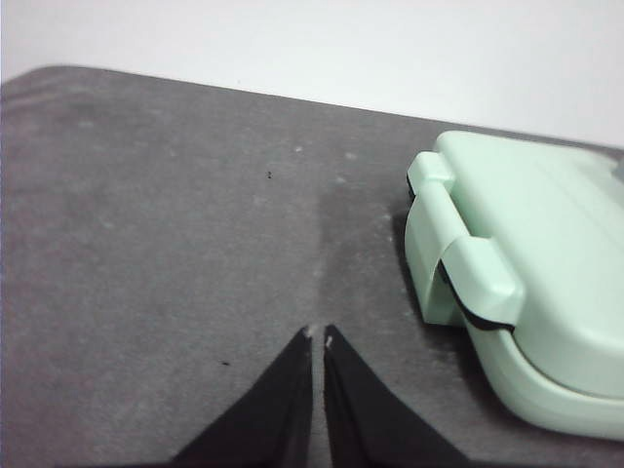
What's the range from the camera to pixel <245, 103>?
Answer:
63.7cm
I'd like the distance from the camera to pixel <103, 129>.
Answer:
48.9cm
Between pixel <222, 35> and pixel <103, 129>, what's the distance?
Answer:
24.8cm
Distance of pixel <556, 409> from the lens?
Answer:
21.2cm
